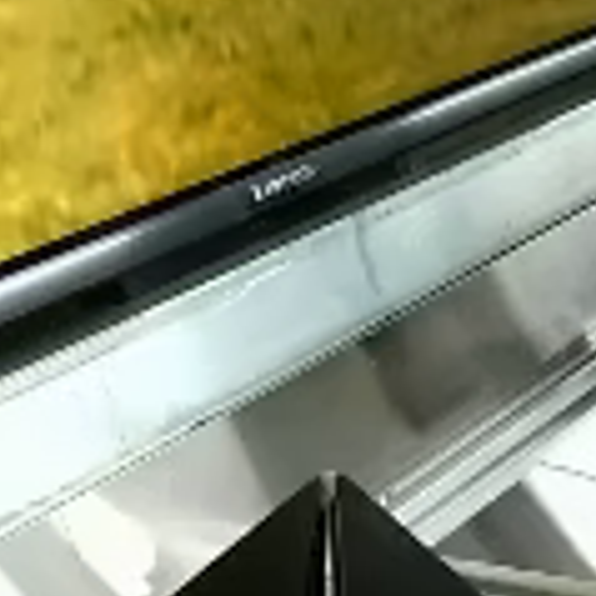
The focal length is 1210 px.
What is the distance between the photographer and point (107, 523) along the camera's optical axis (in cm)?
35.0

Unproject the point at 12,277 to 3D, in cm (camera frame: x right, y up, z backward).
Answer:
(-8.4, 0.6, -35.6)

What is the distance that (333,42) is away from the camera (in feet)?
1.47

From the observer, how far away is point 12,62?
36.5cm

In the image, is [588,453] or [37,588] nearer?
[37,588]

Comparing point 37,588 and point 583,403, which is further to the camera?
point 583,403

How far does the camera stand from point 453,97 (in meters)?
0.48

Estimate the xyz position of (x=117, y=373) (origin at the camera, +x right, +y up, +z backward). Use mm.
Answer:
(-53, -22, -357)

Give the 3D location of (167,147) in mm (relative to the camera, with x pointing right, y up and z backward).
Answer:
(-43, 49, -399)

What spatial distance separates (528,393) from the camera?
0.47 m

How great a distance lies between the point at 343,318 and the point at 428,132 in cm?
9.2

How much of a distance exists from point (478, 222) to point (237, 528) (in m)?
0.16

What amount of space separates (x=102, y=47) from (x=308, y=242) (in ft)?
0.30

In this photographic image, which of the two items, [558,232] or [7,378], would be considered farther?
[558,232]

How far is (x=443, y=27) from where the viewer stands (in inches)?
19.11

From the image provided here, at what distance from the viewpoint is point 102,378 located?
1.161 ft

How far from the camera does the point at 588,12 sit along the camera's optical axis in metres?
0.55

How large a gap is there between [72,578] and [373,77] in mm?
222

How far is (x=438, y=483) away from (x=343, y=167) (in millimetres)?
118

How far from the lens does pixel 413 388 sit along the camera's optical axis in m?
0.43

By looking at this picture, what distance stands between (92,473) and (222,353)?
0.193ft
